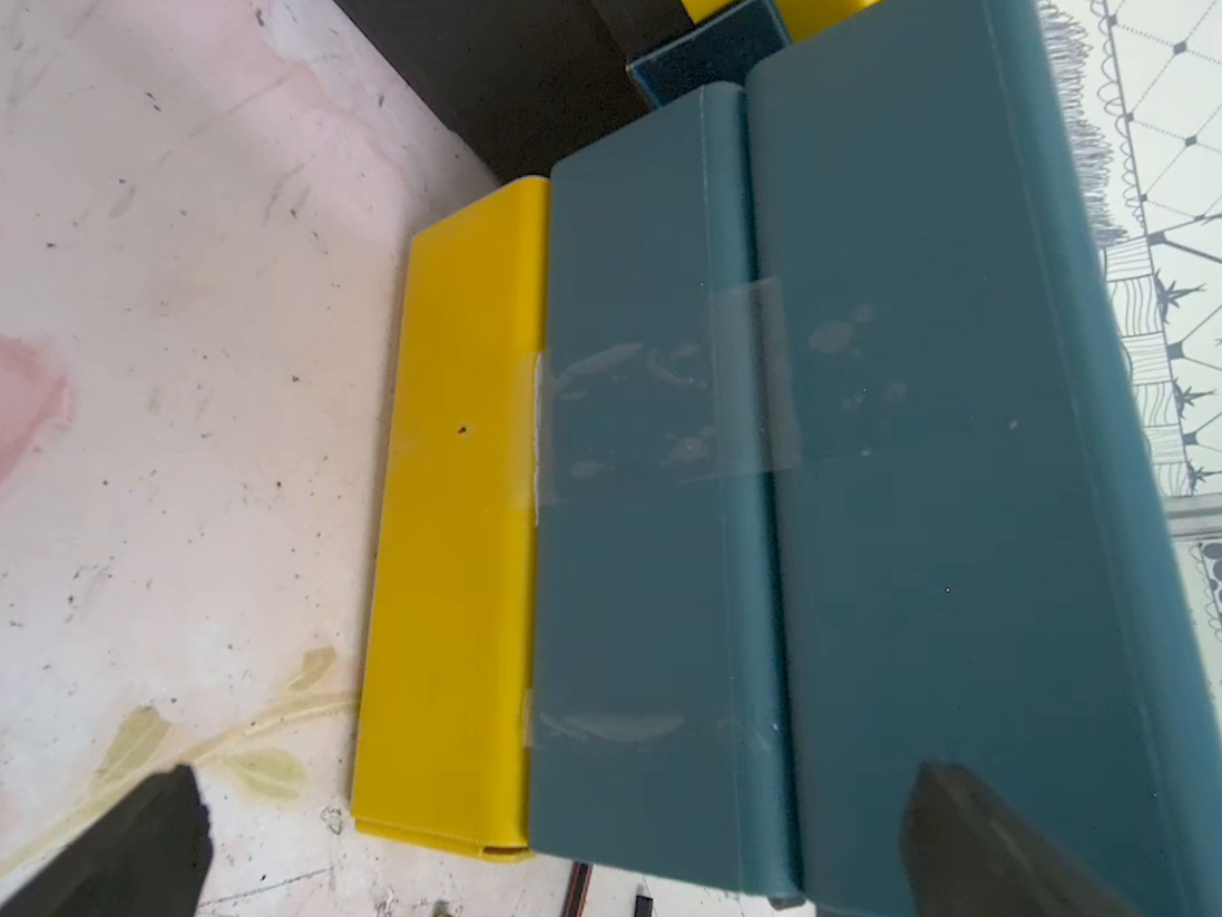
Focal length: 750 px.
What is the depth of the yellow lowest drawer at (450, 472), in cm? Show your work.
Actual size ≈ 20.2 cm
Edge pixels: (439, 848), (459, 212)
Apparent size = √((459 - 439)² + (848 - 212)²) = 636 px
Distance = focal length · actual size / apparent size = 750 · 20.2 / 636 = 23.8 cm
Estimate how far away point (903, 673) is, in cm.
15.6
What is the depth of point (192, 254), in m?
0.244
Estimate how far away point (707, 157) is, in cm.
22.0
